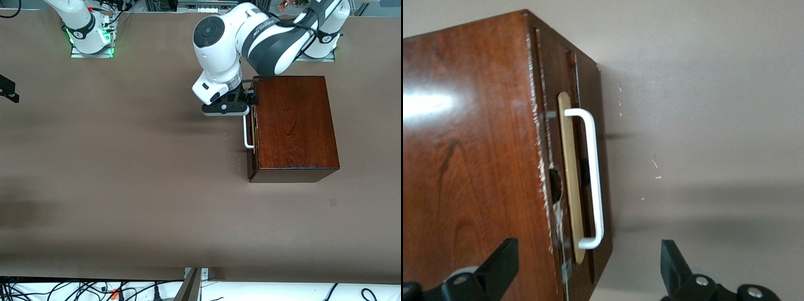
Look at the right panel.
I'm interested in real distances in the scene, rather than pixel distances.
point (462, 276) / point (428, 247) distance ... 9 in
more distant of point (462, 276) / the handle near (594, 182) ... the handle near (594, 182)
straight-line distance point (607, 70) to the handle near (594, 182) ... 9 in
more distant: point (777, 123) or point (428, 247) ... point (777, 123)
